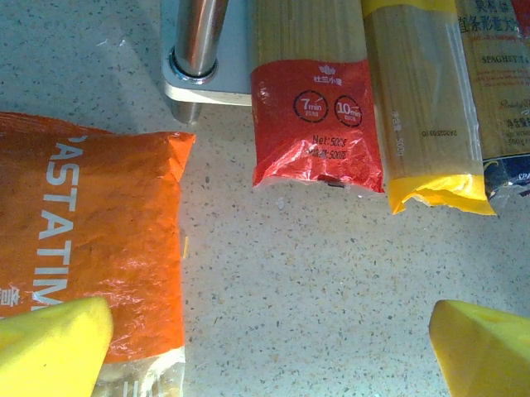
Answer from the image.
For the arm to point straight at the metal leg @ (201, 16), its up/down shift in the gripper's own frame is 3.2 inches up.
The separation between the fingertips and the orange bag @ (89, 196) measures 5.6 inches.
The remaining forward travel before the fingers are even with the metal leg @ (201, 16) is 4.3 inches.
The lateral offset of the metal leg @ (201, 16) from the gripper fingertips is 1.3 inches to the left.
